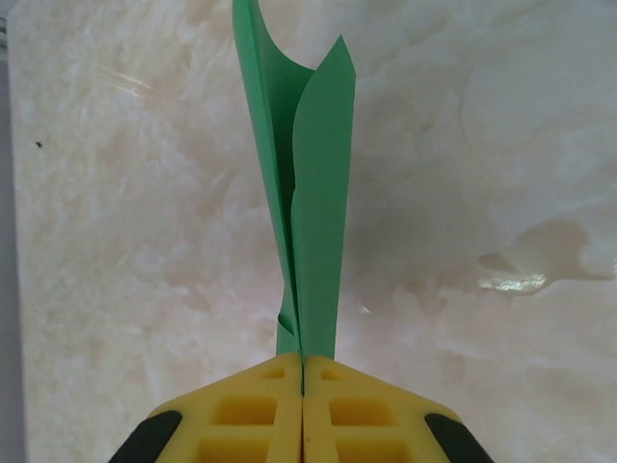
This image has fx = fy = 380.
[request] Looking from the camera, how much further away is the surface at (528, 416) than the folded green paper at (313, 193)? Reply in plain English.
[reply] Something like 5 cm.
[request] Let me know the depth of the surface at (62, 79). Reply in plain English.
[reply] 39 cm, roughly.
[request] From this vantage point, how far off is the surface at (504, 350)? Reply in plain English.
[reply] 16 cm, roughly.
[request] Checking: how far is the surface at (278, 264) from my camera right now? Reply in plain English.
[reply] 23 cm or so.
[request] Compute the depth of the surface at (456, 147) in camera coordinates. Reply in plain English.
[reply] 17 cm or so.
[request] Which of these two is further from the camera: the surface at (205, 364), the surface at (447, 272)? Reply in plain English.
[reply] It would be the surface at (205, 364).
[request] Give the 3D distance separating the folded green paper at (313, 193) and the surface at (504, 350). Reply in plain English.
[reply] Around 12 cm, point to point.
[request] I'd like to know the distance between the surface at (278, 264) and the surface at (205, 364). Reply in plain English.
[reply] About 9 cm apart.
